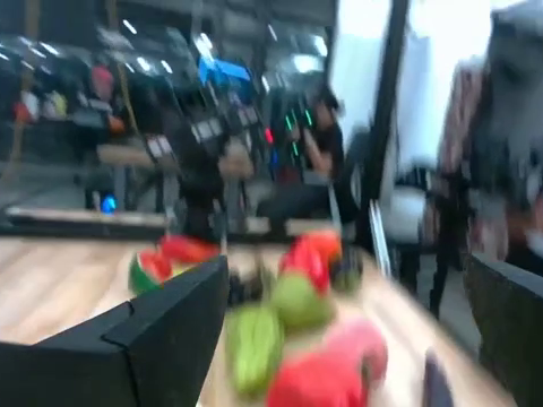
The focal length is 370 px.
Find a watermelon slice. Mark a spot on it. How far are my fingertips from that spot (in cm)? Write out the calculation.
Where the fingertips would meet: at (346, 271), depth ≈ 11.0 cm
Watermelon slice: at (152, 270), depth ≈ 52.7 cm
Forward = object depth − fingertip depth = 52.7 − 11.0 = 41.7 cm
Right of the fingertips ≈ -24.2 cm
Down from the fingertips ≈ 7.3 cm
Distance = √(forward² + right² + down²) = √(41.7² + (-24.2)² + 7.3²) = 48.8 cm
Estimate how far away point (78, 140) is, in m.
4.192
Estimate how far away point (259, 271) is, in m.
0.592
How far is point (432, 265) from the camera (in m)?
0.921
